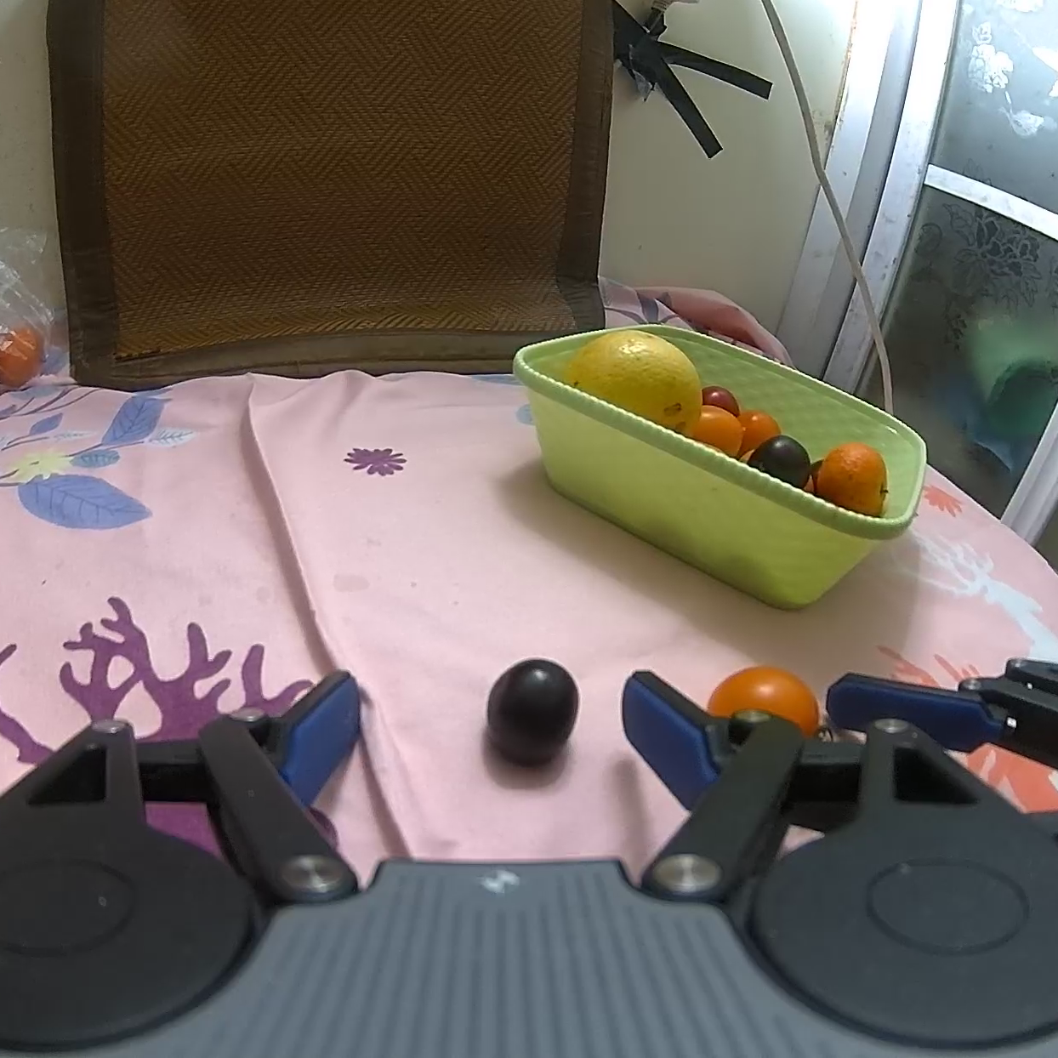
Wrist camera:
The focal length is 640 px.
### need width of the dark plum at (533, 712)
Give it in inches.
Around 0.9 inches.

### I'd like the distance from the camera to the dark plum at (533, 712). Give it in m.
Around 0.145 meters.

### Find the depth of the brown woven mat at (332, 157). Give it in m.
Around 0.334 meters.

